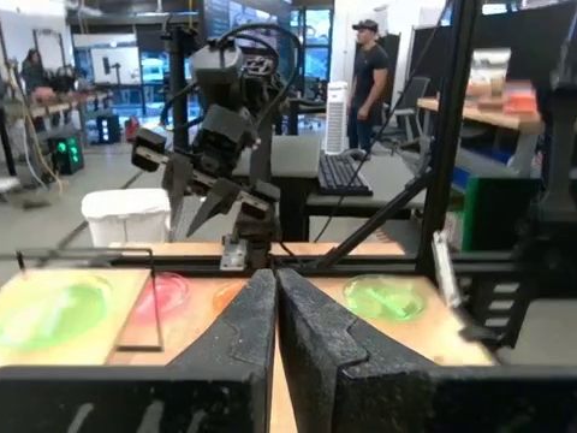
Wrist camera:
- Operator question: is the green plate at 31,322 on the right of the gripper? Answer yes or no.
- no
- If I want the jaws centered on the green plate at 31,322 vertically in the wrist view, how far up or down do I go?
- down by 215 millimeters
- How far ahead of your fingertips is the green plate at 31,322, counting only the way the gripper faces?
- 293 millimeters
